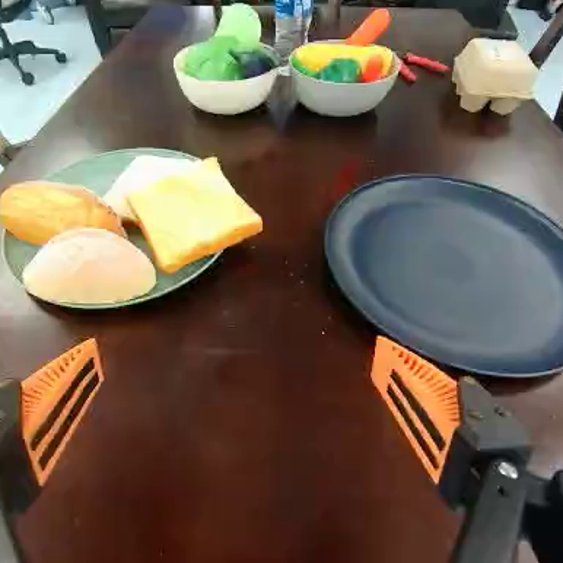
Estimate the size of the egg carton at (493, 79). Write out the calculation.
Physical span ≈ 10.9 cm
Opposite edges: (490, 110), (499, 40)
Span in pixels = √((499 − 490)² + (110 − 40)²) = 71 px
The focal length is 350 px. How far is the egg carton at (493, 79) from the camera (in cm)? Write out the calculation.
Depth = focal length × physical span / span in pixels = 350 × 10.9 / 71 = 53.7 cm
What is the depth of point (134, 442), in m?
0.258
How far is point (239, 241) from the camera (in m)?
0.386
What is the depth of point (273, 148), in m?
0.501
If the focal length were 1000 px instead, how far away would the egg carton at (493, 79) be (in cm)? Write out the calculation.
Depth = focal length × physical span / span in pixels = 1000 × 10.9 / 71 = 153.5 cm
